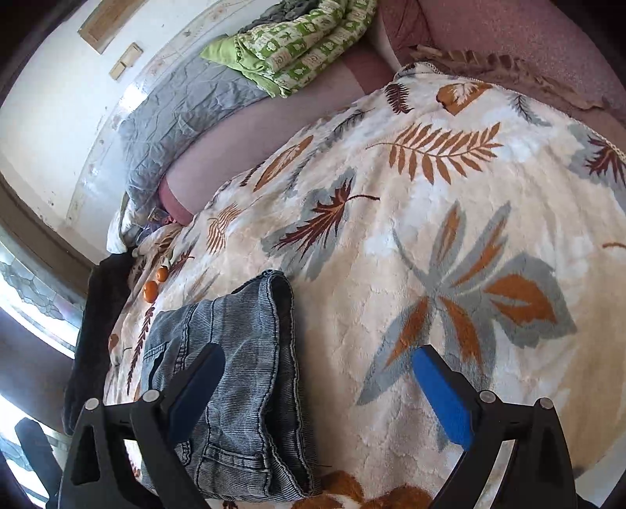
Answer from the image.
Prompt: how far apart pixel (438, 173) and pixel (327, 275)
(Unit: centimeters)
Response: About 15.0 cm.

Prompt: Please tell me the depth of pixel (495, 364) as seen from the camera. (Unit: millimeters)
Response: About 98 mm.

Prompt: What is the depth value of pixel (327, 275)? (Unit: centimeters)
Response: About 20.7 cm.

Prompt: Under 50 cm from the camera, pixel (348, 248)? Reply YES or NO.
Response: YES.

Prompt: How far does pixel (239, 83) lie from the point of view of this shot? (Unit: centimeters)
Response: About 42.2 cm.

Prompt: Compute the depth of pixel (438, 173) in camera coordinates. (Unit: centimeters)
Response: About 20.0 cm.

